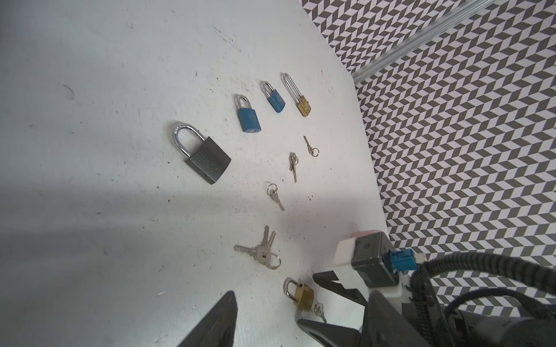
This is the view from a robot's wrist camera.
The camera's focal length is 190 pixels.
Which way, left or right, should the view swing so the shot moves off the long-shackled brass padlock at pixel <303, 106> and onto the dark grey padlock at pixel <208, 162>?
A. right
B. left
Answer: B
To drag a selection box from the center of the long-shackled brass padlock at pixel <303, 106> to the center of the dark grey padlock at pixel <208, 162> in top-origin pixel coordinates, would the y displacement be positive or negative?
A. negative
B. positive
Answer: B
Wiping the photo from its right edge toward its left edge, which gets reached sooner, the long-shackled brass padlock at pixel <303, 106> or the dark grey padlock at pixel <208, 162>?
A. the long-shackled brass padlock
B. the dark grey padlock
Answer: A
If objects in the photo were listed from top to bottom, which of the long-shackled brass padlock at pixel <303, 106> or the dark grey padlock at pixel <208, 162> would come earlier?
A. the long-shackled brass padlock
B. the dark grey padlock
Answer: A
